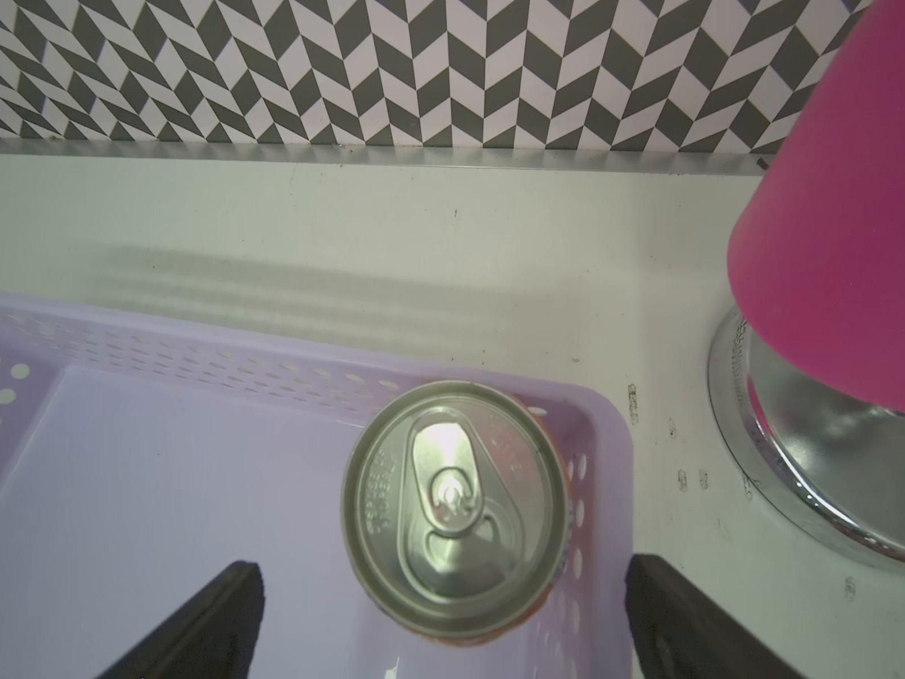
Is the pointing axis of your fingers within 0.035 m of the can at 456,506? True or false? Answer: true
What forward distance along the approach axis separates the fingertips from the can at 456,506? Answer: 0.006 m
